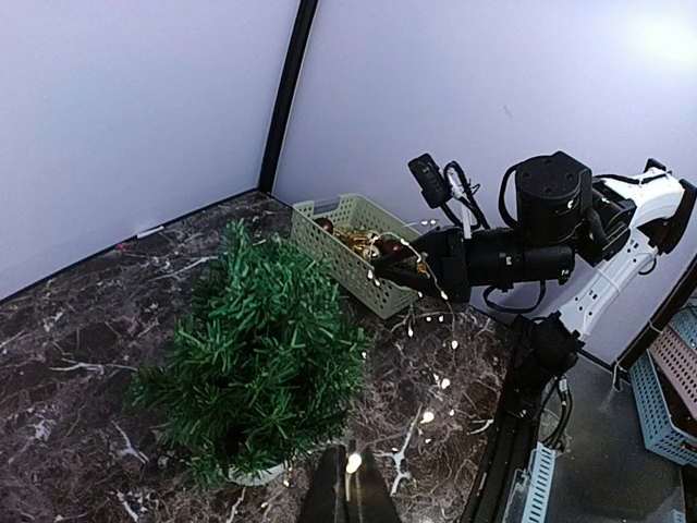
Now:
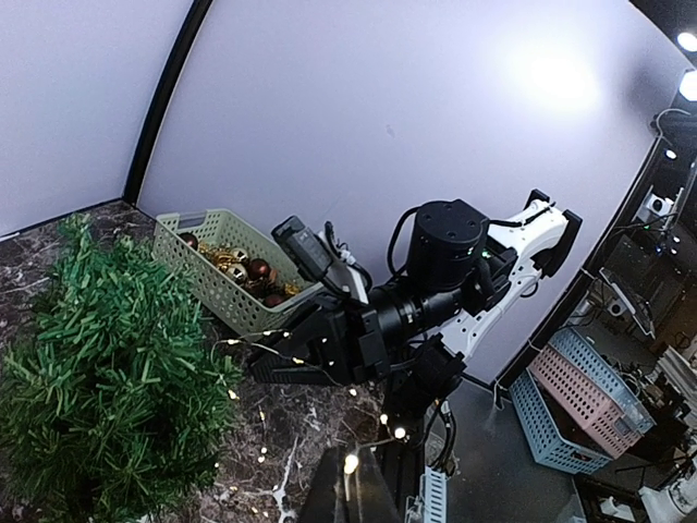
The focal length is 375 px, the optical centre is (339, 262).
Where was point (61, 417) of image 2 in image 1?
[223, 375]
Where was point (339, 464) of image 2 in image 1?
on the gripper
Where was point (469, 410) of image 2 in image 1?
[588, 390]
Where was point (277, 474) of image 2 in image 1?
[399, 438]
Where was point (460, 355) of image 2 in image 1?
[575, 333]
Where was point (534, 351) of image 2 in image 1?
[654, 332]
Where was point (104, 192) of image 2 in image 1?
[239, 184]
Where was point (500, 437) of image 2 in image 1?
[614, 419]
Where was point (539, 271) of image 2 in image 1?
[655, 249]
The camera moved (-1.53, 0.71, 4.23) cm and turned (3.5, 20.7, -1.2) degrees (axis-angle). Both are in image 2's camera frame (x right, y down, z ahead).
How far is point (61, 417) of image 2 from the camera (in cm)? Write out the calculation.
Match in image 1: (223, 375)
Lens distortion: too large to triangulate
Estimated depth ≈ 13.2 cm
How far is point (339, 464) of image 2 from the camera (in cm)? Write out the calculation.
Match in image 1: it moves with the camera, so can't triangulate
Estimated depth ≈ 8.2 cm
